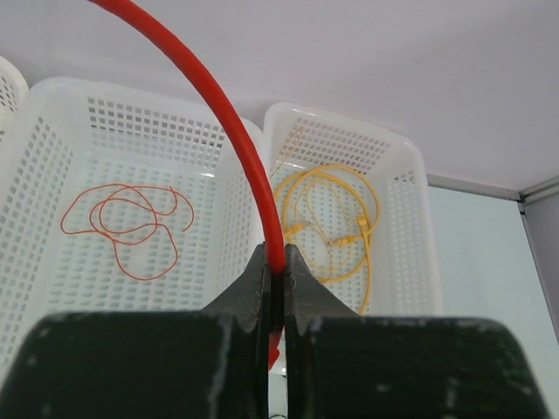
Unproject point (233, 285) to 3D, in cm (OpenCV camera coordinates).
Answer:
(-1.4, 2.1, 9.7)

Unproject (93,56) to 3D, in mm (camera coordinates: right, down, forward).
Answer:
(-221, -183, 396)

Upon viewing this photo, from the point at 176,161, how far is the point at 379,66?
295mm

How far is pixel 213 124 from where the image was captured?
1.407 feet

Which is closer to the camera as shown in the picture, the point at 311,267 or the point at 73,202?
the point at 73,202

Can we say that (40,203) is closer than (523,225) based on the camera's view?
Yes

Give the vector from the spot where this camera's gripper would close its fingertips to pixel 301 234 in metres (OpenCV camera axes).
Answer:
(0.031, 0.016, 0.373)

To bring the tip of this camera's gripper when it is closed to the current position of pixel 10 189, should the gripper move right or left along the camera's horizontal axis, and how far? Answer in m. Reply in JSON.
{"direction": "left", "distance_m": 0.260}

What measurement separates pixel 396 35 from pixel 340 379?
0.426 meters

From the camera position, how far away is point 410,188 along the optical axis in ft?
1.741

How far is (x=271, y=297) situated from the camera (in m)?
0.094

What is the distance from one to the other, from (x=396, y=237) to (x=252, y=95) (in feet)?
0.997

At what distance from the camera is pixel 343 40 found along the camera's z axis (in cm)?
38.5

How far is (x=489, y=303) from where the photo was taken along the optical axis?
0.624 metres

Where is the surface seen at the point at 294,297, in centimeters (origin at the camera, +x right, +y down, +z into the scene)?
(0.3, 2.2, 8.8)

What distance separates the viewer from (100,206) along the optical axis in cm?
42.9

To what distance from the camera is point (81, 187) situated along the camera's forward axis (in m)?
0.429

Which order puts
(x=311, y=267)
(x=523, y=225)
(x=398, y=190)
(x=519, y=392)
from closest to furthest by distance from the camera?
1. (x=519, y=392)
2. (x=311, y=267)
3. (x=398, y=190)
4. (x=523, y=225)

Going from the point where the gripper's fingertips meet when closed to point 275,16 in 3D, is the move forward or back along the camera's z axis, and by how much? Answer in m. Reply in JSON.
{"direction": "forward", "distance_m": 0.204}

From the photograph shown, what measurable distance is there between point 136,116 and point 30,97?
0.105 m

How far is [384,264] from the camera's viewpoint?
0.536m

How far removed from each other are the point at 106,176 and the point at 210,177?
13.7cm

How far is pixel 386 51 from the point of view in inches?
15.72

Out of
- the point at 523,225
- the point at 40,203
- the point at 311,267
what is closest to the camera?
the point at 40,203

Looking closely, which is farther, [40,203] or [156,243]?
[156,243]

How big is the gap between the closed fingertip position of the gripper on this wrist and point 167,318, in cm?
11.5

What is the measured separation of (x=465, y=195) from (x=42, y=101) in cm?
72.5
